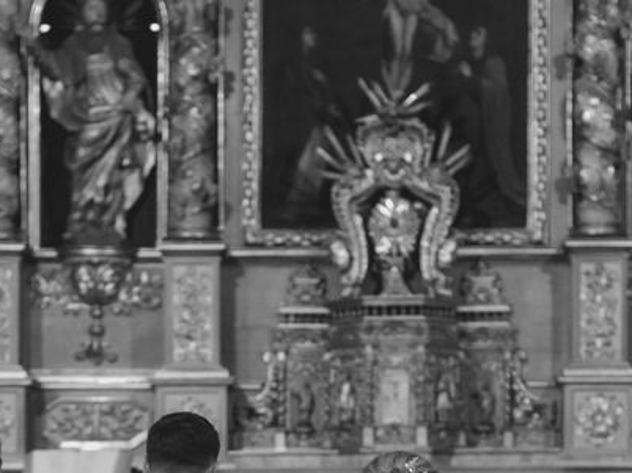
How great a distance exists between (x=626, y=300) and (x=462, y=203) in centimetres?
132

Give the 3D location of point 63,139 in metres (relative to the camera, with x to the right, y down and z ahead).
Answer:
(-1.78, -0.69, 18.33)

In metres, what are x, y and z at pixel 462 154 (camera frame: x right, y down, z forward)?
(1.03, -0.57, 18.21)

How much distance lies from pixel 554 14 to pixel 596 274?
1883mm

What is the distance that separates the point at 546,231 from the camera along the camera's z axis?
18221 mm

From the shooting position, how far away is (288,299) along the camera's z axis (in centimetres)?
1817

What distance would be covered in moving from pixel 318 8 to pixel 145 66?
1.30 meters

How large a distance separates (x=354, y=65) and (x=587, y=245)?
2087mm

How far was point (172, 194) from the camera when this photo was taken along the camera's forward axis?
18.1 meters

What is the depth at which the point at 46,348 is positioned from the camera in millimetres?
18315

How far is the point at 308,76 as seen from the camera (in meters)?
18.3

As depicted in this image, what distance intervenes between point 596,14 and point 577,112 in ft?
2.27

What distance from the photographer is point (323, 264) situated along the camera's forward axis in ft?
59.8

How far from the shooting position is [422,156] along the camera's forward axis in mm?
17780

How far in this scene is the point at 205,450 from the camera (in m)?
7.53

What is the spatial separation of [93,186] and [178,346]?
1.29 metres

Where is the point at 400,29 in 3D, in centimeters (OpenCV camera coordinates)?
(59, -146, 1832)

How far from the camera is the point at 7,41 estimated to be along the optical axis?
1804cm
